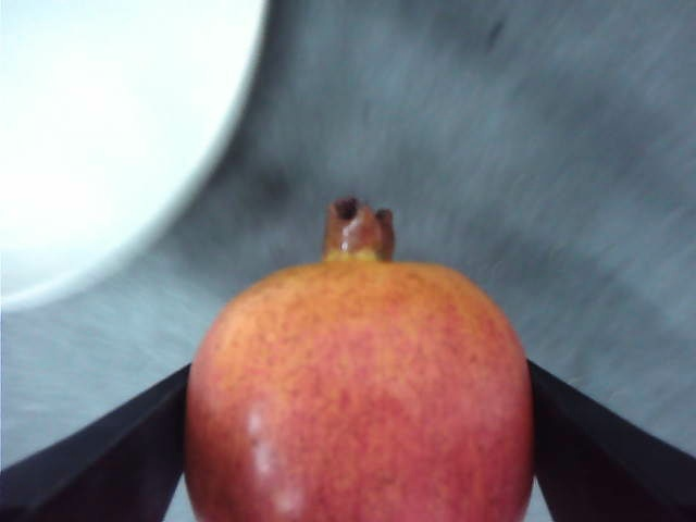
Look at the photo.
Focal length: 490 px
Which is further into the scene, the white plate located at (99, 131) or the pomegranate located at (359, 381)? white plate
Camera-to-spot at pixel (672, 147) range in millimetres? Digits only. 158
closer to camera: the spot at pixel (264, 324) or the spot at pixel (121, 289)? spot at pixel (264, 324)
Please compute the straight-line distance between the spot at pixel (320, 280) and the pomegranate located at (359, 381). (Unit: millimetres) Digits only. 22
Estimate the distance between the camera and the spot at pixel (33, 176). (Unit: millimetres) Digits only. 163
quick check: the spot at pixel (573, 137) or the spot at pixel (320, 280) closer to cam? spot at pixel (320, 280)
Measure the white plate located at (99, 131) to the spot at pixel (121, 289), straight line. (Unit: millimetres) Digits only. 53
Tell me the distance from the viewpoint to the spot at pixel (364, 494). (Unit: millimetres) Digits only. 75
